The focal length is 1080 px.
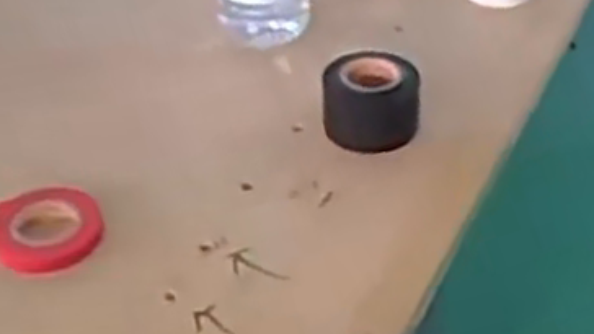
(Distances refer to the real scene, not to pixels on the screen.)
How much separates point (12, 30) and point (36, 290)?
29.4cm

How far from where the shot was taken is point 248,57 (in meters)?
0.770

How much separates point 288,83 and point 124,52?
15.2 centimetres

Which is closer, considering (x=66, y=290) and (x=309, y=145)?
(x=66, y=290)

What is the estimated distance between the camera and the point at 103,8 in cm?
81.0

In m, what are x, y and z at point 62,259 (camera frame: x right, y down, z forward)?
(-0.124, 0.049, 0.588)

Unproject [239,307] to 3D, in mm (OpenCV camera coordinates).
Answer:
(-29, 72, 560)

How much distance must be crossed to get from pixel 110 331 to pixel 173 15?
1.121 feet

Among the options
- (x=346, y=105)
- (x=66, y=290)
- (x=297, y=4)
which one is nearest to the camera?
(x=66, y=290)

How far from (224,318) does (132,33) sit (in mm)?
329

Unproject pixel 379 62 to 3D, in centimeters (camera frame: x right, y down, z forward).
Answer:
(5.1, -6.5, 67.0)

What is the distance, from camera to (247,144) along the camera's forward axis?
26.39 inches

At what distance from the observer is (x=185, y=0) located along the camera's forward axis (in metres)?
0.834

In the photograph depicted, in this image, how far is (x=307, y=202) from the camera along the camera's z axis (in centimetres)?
62.8

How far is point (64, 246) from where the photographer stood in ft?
1.943

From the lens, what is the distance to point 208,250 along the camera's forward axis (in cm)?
59.4

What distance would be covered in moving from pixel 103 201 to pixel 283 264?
112mm

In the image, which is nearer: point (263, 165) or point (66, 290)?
point (66, 290)

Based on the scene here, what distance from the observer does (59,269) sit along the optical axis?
0.586 meters

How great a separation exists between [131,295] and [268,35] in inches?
11.23

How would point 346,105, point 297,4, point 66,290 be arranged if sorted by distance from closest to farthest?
1. point 66,290
2. point 346,105
3. point 297,4

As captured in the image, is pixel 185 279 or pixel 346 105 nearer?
pixel 185 279

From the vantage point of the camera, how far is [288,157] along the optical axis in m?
0.667
